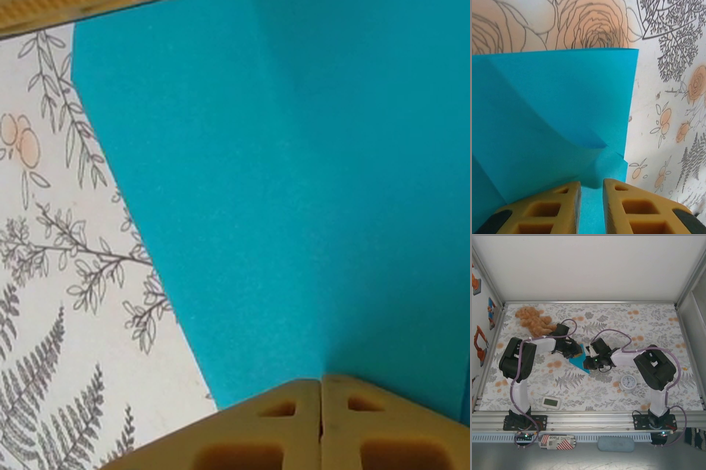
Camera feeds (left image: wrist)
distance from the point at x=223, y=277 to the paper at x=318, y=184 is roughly 0.03 meters
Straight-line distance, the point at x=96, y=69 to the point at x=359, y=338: 0.08 meters.
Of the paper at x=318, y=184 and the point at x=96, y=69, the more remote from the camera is the point at x=96, y=69.
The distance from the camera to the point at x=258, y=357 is 0.10 meters.
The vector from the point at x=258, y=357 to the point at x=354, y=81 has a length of 0.05 meters.
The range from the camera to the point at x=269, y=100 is 0.09 meters.
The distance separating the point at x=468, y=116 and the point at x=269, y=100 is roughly 0.03 meters.
